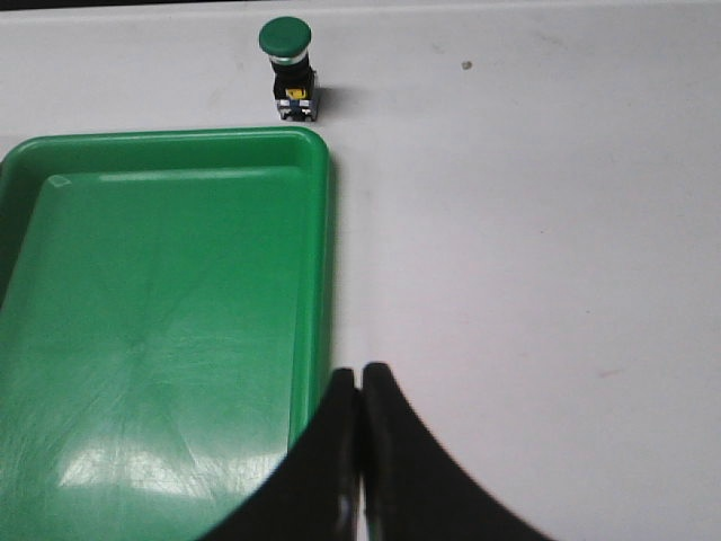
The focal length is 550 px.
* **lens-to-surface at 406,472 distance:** 0.075m
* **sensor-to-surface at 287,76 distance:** 0.408m
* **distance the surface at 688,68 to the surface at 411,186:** 0.245m
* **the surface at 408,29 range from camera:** 0.488m
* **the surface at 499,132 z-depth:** 0.429m
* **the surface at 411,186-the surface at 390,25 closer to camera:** the surface at 411,186
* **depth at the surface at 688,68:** 0.443m
